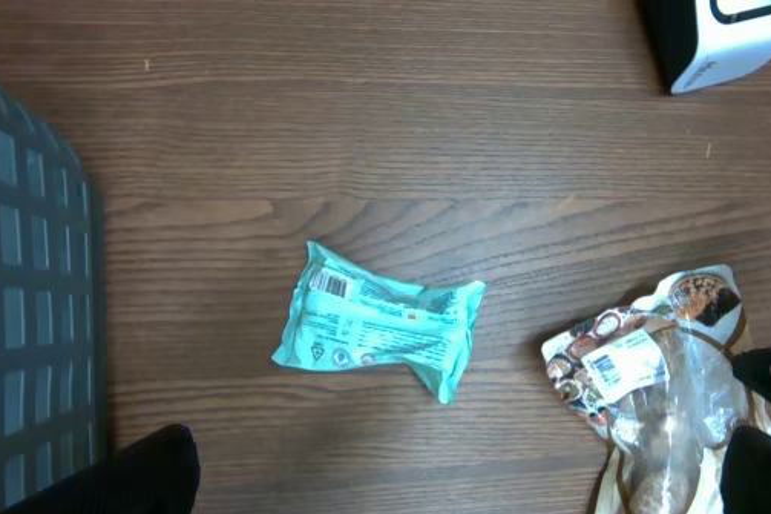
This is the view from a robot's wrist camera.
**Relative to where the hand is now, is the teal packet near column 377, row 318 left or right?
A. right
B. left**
B

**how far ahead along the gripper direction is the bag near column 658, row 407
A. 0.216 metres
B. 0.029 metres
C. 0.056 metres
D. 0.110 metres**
A

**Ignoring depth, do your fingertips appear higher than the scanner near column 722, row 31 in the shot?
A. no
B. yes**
A

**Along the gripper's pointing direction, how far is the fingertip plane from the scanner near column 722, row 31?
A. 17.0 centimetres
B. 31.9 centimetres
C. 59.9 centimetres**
B

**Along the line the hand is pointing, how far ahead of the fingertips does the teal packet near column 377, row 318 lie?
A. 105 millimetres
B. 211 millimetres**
B

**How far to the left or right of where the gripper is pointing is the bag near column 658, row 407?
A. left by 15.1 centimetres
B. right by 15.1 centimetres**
B

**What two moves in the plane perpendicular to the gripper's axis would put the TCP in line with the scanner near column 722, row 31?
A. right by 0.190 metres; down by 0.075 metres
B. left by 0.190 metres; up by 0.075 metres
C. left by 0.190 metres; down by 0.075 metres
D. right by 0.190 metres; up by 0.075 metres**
D

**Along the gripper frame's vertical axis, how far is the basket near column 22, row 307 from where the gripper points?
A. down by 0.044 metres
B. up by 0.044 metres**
A

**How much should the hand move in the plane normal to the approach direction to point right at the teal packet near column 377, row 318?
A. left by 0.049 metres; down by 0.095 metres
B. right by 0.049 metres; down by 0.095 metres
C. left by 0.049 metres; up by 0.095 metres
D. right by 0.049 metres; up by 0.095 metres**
A

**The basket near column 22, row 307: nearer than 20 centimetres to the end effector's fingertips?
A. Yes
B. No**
B

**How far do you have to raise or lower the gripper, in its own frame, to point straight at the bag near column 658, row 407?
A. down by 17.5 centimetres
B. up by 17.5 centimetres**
A

